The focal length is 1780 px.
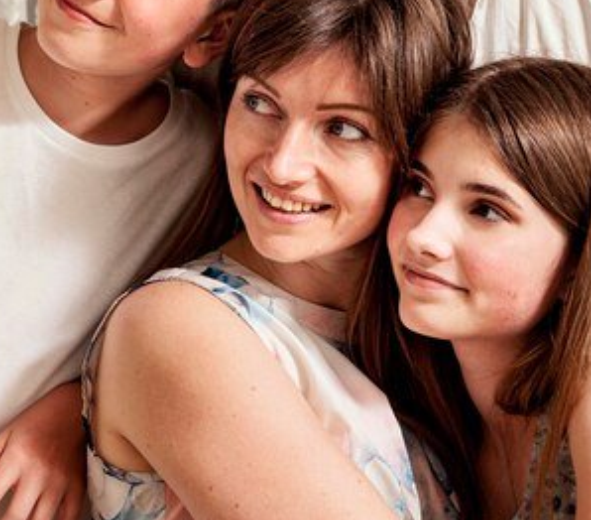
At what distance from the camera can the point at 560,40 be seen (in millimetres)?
2025

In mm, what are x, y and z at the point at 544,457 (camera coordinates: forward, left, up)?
(1600, -219, -175)

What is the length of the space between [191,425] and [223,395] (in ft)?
0.12

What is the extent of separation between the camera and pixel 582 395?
158 cm

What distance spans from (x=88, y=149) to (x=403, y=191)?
337mm

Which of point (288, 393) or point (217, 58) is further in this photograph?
point (217, 58)

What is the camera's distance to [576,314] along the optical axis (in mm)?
1600

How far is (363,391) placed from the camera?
1.63m

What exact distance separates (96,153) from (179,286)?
259 millimetres

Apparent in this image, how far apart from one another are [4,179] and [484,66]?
49cm

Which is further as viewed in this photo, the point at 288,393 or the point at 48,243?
the point at 48,243

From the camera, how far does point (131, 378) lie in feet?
5.02

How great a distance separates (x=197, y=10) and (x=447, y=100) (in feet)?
0.86

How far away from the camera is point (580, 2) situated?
203cm

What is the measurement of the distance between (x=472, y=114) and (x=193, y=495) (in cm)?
42

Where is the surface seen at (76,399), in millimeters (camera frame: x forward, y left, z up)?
(1709, 211, -135)

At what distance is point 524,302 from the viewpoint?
5.26ft

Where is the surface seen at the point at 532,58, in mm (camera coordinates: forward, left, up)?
(1647, -215, 184)

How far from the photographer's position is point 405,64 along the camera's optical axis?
1.61 m

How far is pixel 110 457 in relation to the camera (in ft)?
5.23
